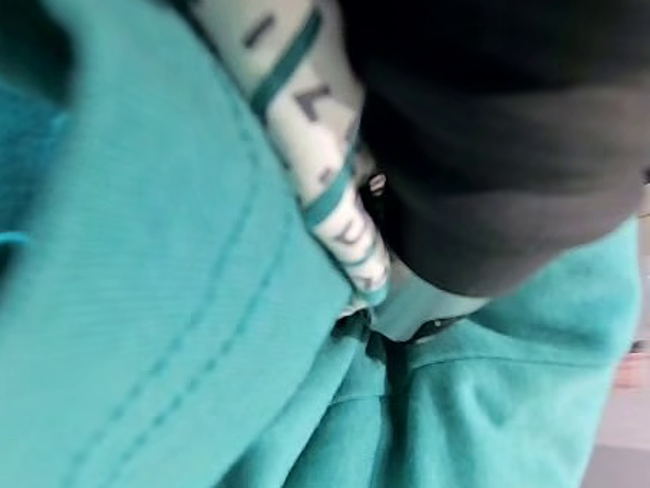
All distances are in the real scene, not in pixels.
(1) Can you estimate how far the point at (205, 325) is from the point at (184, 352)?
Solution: roughly 0.6 centimetres
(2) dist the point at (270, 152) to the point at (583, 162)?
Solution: roughly 5.3 centimetres
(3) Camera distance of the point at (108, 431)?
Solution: roughly 6.9 centimetres
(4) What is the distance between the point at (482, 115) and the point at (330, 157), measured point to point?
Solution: roughly 2.5 centimetres
